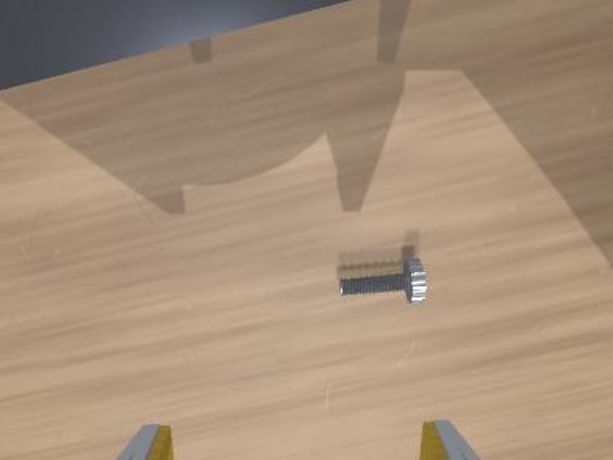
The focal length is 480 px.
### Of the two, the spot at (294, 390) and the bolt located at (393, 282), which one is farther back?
the spot at (294, 390)

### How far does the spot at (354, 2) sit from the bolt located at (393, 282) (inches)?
3.3 in

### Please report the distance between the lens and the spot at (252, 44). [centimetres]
13.9 cm

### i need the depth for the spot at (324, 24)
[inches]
5.4 in

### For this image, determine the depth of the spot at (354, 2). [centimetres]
13.6 cm

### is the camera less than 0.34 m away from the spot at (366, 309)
yes

